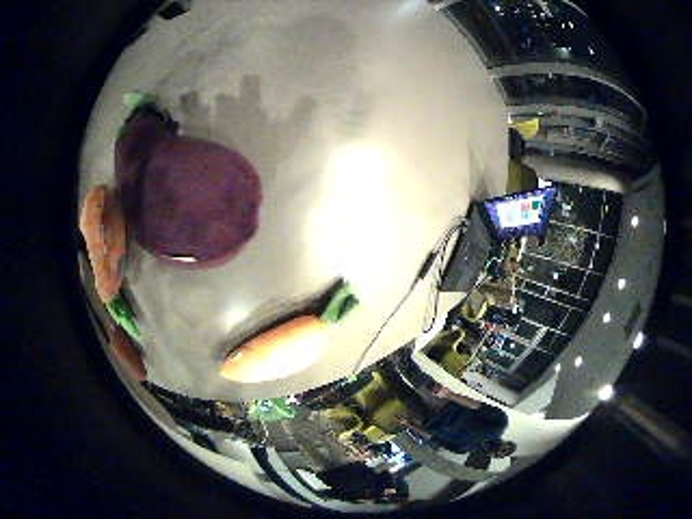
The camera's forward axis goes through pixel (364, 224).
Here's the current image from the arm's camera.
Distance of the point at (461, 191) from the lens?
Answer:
~355 millimetres.
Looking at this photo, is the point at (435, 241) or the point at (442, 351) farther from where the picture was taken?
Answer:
The point at (442, 351).
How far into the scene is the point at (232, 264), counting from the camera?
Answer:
~128 millimetres.
